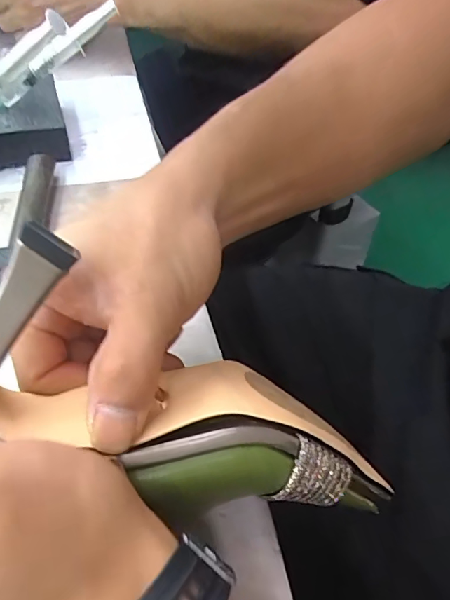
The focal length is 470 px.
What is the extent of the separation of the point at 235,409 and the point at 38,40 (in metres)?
0.288

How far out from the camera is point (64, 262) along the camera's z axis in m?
0.155

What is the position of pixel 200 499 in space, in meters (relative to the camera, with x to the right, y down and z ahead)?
(-0.010, 0.080, 0.178)

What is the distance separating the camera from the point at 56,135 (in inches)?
16.21

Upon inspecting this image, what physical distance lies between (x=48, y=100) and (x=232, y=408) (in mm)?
363

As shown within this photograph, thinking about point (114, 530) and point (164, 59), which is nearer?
point (114, 530)

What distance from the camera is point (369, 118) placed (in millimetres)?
291

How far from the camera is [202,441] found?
173mm

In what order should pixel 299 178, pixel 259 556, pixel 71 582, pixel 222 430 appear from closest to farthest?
1. pixel 71 582
2. pixel 222 430
3. pixel 259 556
4. pixel 299 178

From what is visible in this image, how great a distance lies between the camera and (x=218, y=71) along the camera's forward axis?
83.1 cm

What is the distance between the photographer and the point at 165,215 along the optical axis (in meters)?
0.192

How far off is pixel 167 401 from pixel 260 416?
3.7 centimetres

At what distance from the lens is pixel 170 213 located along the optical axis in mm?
194

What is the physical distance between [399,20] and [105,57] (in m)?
0.326

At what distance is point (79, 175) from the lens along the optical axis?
451 millimetres

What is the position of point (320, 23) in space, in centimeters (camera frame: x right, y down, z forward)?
(9.1, -27.4, 55.0)

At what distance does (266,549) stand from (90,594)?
0.129 metres

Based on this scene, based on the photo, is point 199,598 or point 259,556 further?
point 259,556

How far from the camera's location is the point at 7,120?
0.406m

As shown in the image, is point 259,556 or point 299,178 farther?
point 299,178

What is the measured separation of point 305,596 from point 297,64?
0.320 m

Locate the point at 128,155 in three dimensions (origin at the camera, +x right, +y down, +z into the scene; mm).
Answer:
(-132, -185, 653)

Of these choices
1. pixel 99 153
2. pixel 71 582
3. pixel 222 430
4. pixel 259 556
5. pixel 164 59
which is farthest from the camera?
pixel 164 59
